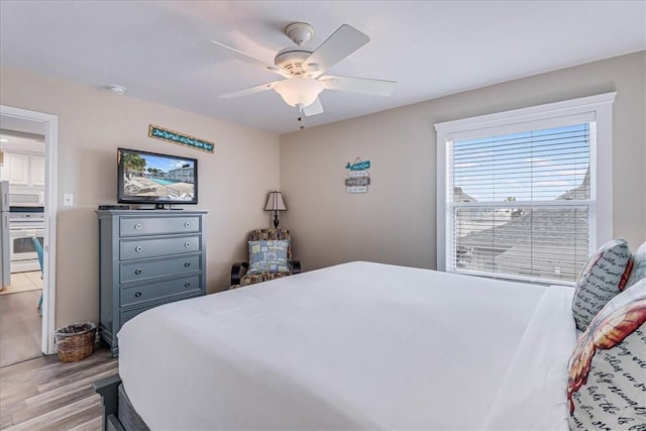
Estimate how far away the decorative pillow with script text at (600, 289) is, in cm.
127.9
